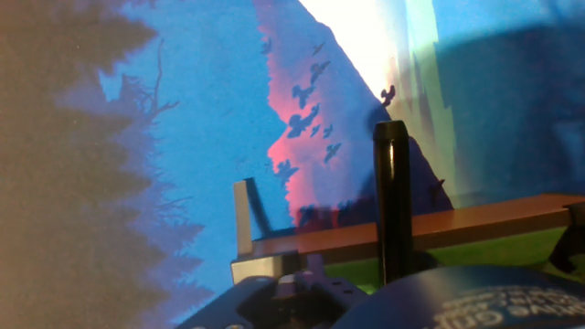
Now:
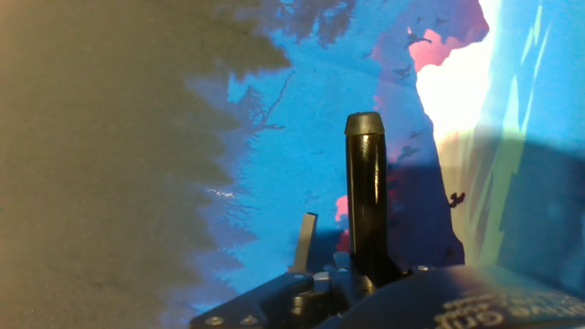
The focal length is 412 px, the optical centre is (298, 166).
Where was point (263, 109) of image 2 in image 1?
[148, 92]
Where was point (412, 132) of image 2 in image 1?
[314, 48]
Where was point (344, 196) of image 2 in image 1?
[274, 145]
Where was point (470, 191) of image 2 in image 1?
[398, 82]
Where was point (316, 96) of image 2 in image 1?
[198, 54]
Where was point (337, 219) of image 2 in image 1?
[276, 171]
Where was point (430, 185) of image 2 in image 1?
[356, 94]
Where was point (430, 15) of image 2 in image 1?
out of view
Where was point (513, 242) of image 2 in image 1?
[464, 114]
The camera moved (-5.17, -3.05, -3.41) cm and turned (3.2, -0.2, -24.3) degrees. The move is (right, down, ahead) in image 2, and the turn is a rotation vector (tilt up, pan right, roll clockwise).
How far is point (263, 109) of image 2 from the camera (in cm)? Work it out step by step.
In image 1: (148, 92)
Lens distortion: small
Corrected for the turn = (148, 92) rotated by (-3.2, 0.2, 24.3) degrees = (190, 61)
Disparity in x = 190 − 263 = -73 px
Pixels from centre = 190 − 298 = -108 px
Depth = (focal length × move right − pixels from centre × move ahead) / disparity = (412 × (-5.17) − (-108) × (-3.41)) / (-73) = (-2130.04 − 368.28) / (-73) = -2498.32 / (-73) = 34.2 cm
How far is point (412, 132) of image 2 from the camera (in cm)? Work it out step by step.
In image 1: (314, 48)
Lens distortion: small
Corrected for the turn = (314, 48) rotated by (-3.2, 0.2, 24.3) degrees = (357, 89)
Disparity in x = 357 − 412 = -55 px
Pixels from centre = 357 − 298 = 59 px
Depth = (focal length × move right − pixels from centre × move ahead) / disparity = (412 × (-5.17) − 59 × (-3.41)) / (-55) = (-2130.04 − (-201.19)) / (-55) = -1928.85 / (-55) = 35.1 cm
